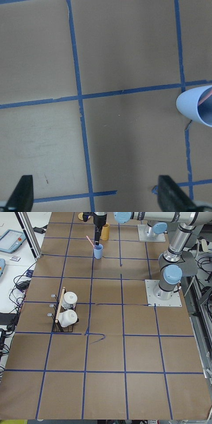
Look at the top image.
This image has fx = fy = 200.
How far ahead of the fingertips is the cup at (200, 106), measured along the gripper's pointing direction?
about 31.5 centimetres

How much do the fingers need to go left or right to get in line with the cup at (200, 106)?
right by 27.1 centimetres

